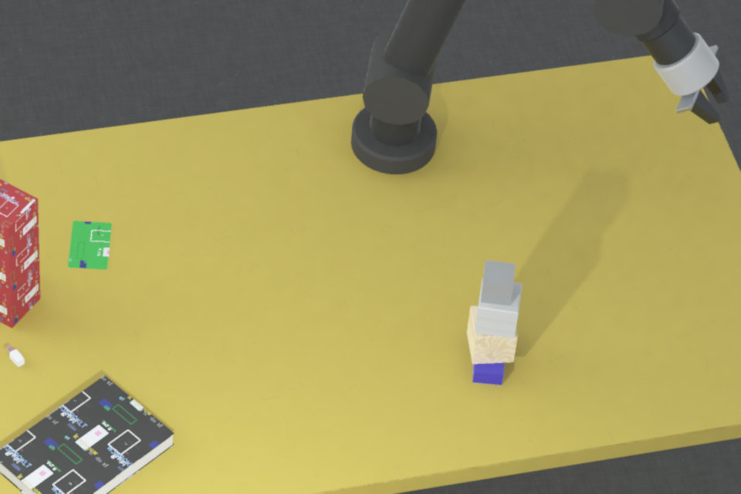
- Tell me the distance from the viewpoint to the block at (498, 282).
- 3.91 m.
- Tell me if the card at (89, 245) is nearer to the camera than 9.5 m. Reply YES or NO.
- YES.
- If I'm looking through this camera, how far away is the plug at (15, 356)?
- 3.98 m.
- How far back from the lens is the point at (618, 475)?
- 4.97 m.
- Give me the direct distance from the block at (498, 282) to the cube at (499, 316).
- 0.05 m.
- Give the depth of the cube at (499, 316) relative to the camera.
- 3.94 m.
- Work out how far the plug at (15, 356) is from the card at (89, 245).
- 0.23 m.
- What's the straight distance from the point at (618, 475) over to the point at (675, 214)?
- 0.84 m.
